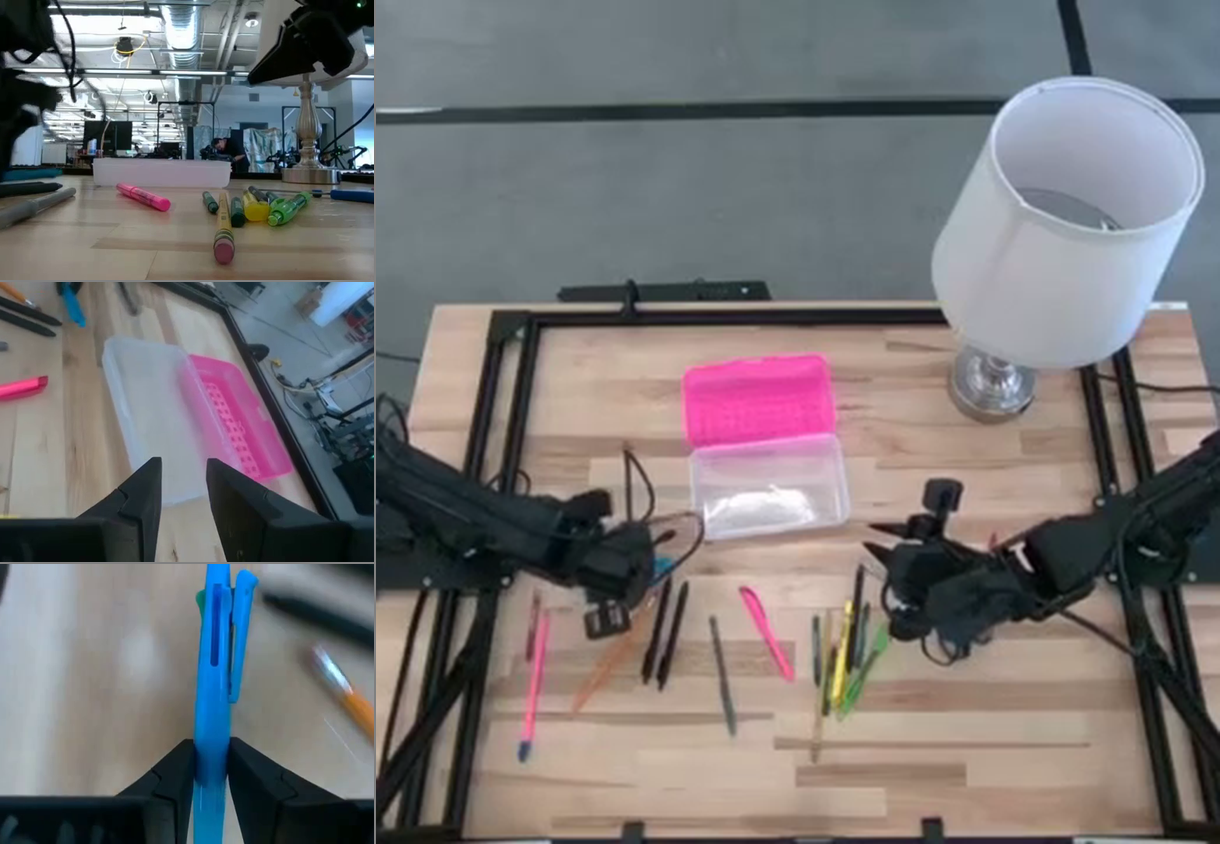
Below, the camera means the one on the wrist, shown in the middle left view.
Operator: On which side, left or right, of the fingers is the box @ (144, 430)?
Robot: left
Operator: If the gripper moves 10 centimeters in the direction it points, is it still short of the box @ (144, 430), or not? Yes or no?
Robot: Yes.
